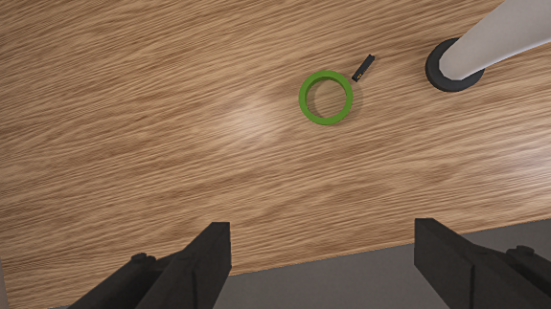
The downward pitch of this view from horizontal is 74 deg.
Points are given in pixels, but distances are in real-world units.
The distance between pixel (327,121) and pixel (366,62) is 12.8 centimetres.
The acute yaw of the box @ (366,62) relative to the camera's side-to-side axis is 52 deg.
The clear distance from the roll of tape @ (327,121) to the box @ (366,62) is 1.1 centimetres.
